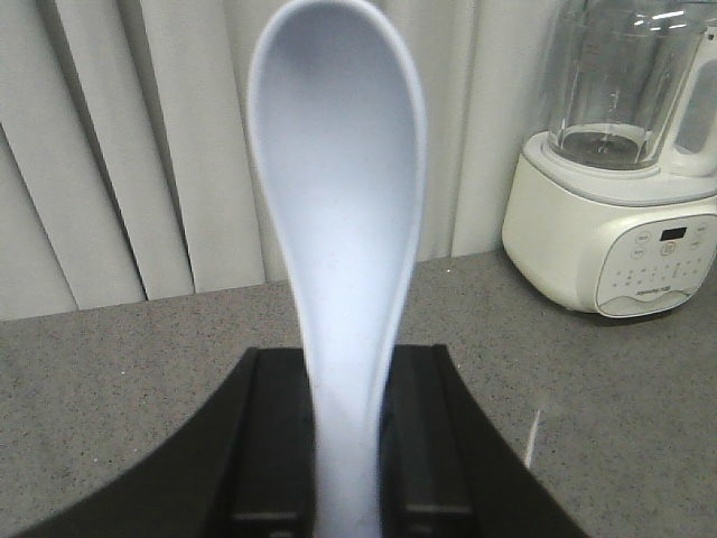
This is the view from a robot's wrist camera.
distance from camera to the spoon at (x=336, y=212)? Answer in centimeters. 10.7 centimetres
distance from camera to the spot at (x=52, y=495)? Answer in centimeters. 49.1 centimetres
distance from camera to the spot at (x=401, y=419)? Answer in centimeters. 8.8 centimetres
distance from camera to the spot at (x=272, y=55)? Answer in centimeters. 10.1 centimetres
